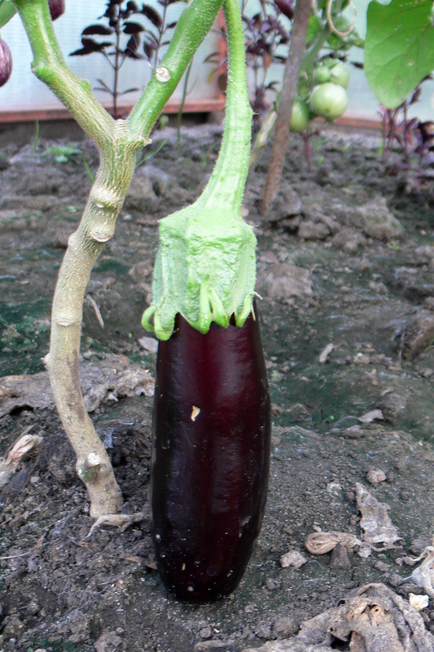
Prompt: How far does the fallen leaf on soil at pixel x=375, y=519 lie from the point of view of this shot?
Response: The camera is 55.4 centimetres from the fallen leaf on soil at pixel x=375, y=519.

Prompt: Tell me the depth offset from the thick green stem at pixel x=74, y=316 to the spot at pixel x=336, y=232.
Response: Around 67.1 centimetres deeper.

Prompt: Depth of the dark purple leaf at pixel x=90, y=47 from the viewer?
Response: Roughly 128.2 centimetres from the viewpoint.

